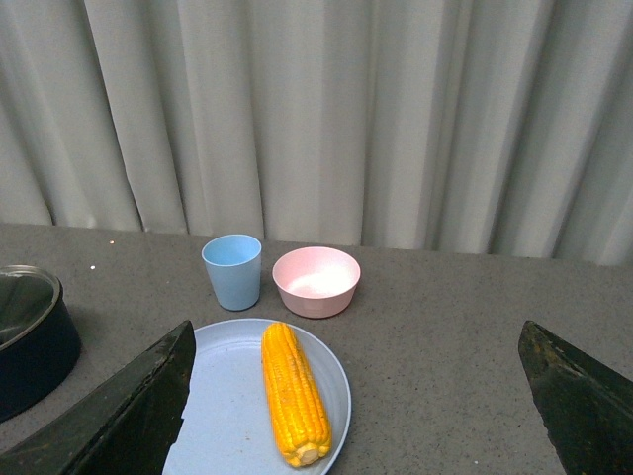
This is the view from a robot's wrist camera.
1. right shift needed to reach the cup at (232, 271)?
no
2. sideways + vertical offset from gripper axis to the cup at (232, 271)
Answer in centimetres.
11.3 to the left, then 20.7 down
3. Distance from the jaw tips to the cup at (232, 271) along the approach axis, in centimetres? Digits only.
33.0
